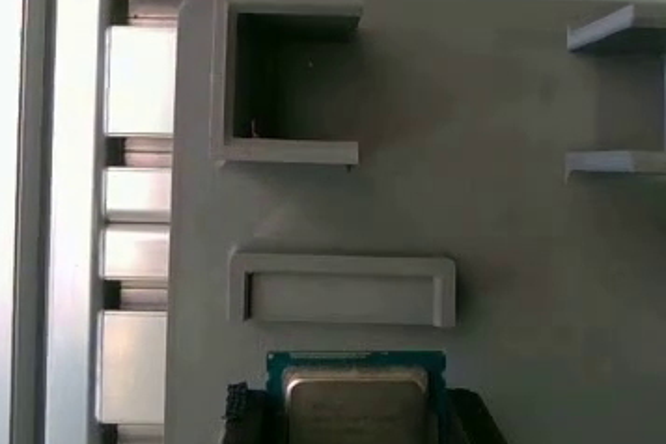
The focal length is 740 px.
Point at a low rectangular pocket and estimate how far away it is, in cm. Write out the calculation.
Position in the image: (340, 293)
Opposite edges: (228, 287), (455, 293)
Apparent size = √((455 - 228)² + (293 - 287)²) = 227 px
Physical size ≈ 5.8 cm
Distance = focal length · physical size / apparent size = 740 · 5.8 / 227 = 18.9 cm
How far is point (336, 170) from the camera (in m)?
0.201
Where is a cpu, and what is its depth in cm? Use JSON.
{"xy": [357, 437], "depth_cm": 14.7}
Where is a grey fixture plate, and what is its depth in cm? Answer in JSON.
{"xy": [556, 265], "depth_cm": 20.1}
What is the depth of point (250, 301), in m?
0.190
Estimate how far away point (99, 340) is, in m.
0.205
